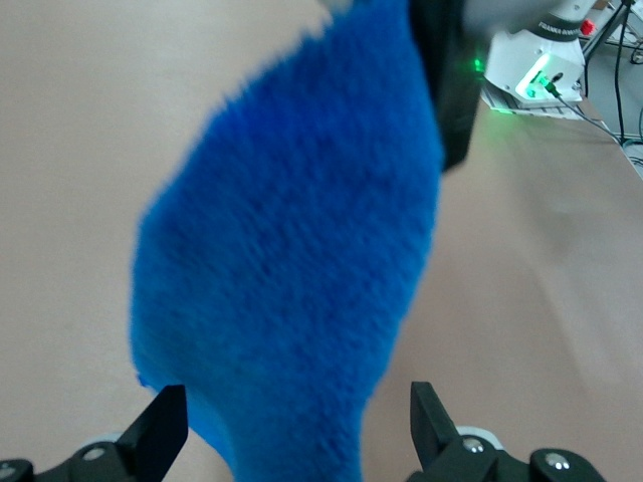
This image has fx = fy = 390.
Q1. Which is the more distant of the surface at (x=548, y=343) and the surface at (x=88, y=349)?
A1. the surface at (x=548, y=343)

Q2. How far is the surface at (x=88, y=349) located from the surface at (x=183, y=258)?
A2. 308 millimetres

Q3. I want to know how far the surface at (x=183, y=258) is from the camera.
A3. 136 millimetres

